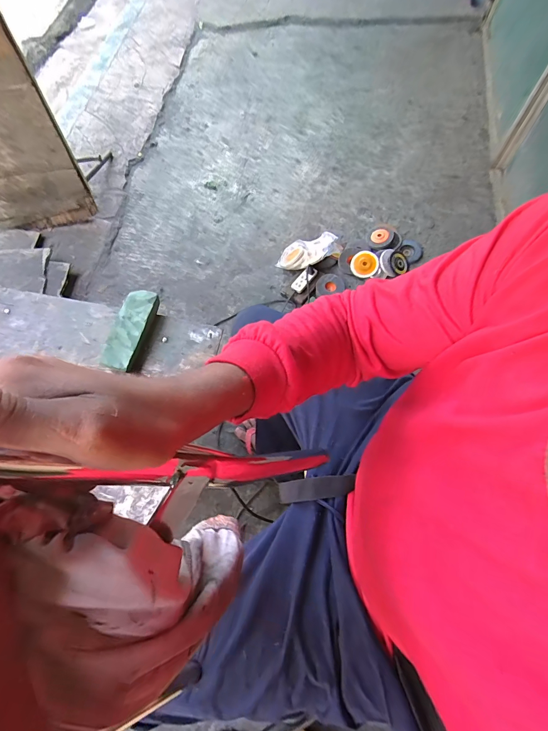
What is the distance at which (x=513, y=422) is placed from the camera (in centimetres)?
19.8

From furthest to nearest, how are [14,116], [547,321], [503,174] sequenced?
[503,174]
[14,116]
[547,321]

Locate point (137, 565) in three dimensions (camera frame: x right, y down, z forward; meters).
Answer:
(-0.072, 0.105, 0.177)

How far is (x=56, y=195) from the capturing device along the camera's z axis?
4.076ft

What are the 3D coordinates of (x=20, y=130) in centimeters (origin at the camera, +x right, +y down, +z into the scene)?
(-83.3, -77.2, 107.7)

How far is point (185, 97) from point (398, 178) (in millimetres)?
1124

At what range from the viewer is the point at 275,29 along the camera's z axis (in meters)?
1.78

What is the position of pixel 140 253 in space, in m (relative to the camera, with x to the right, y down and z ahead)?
(-0.526, -0.440, 1.306)

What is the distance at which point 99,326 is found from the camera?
2.371 feet

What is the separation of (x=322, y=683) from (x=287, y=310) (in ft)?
3.28

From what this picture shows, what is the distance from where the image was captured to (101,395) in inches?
5.72

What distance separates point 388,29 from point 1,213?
2018mm

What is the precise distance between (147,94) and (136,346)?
1.63m

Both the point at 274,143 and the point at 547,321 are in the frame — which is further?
the point at 274,143

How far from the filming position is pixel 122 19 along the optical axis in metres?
1.82

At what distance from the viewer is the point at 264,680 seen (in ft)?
1.25

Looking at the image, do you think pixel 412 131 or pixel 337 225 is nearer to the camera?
pixel 337 225

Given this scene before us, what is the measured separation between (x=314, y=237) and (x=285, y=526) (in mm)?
1076

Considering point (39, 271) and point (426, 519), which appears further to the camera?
point (39, 271)

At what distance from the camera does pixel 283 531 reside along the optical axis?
47.9cm

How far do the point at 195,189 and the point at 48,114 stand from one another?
1.739ft

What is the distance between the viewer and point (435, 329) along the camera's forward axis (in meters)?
0.26

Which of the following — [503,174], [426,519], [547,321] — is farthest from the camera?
[503,174]
